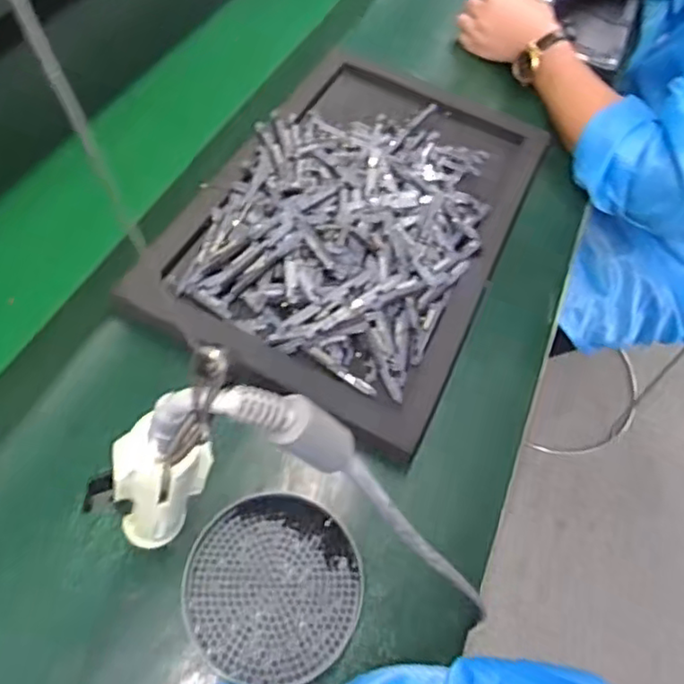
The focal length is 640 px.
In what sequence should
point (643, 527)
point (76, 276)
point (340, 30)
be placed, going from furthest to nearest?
1. point (643, 527)
2. point (340, 30)
3. point (76, 276)

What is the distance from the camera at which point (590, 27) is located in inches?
31.91

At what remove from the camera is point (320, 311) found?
520 mm

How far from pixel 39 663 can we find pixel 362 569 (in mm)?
205

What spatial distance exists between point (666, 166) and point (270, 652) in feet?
1.726

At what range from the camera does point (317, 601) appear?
17.68 inches

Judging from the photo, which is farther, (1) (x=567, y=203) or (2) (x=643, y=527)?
(2) (x=643, y=527)

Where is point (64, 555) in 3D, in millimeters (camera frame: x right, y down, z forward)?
(-184, 137, 450)

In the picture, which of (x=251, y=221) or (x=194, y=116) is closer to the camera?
(x=251, y=221)

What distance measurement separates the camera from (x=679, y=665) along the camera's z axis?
112.3 centimetres

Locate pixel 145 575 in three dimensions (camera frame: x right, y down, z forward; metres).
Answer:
(-0.128, 0.148, 0.443)

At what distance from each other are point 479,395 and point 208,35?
55.0 cm

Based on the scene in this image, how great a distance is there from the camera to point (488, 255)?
23.37 inches

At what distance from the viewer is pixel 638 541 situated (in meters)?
1.238

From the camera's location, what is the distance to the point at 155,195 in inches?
24.23

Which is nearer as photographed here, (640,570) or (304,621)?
(304,621)

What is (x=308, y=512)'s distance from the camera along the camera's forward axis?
474 mm

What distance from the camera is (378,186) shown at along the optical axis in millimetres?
578

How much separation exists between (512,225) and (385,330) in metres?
0.204

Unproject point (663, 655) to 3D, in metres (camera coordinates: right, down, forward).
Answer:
(0.534, 0.507, 1.136)

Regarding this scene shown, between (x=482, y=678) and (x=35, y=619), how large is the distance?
282mm

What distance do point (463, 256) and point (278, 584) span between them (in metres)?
0.312

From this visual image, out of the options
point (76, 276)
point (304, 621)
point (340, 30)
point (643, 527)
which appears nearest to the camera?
point (304, 621)
